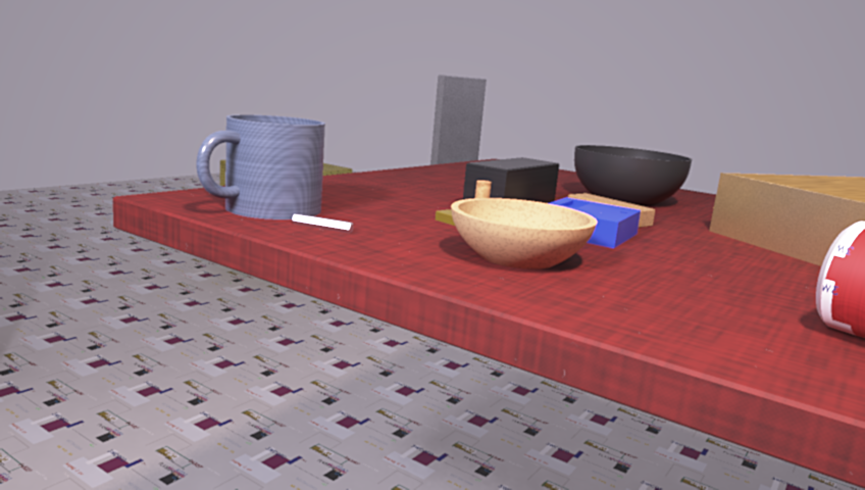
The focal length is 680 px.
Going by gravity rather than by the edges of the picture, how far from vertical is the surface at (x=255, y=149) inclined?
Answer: 0°
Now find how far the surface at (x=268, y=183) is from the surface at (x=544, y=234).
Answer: 23.9 cm
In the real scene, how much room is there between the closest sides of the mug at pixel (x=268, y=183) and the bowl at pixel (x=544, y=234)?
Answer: 13.6 cm
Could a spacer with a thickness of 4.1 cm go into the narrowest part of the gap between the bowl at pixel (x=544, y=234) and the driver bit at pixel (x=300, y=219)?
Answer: yes
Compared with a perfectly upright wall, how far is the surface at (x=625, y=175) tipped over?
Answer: 12°
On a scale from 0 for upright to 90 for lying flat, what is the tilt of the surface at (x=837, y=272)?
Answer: 13°
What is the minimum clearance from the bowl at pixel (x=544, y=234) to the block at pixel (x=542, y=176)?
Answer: 10.8 cm
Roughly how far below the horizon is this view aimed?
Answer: 14°
